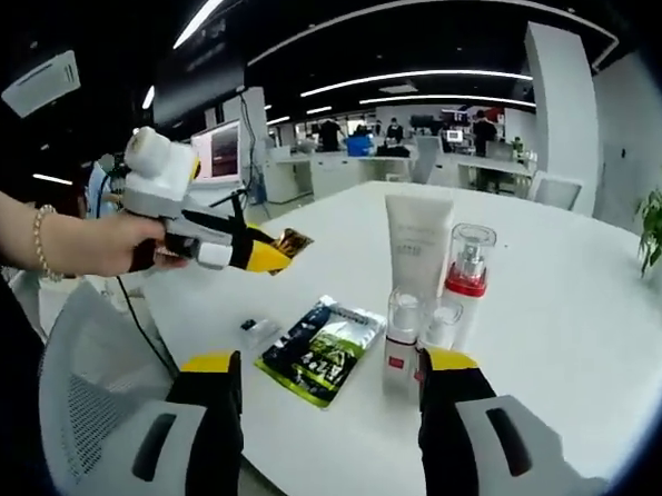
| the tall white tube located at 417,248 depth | 20 cm |
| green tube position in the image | Not visible |
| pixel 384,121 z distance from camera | 504 cm |
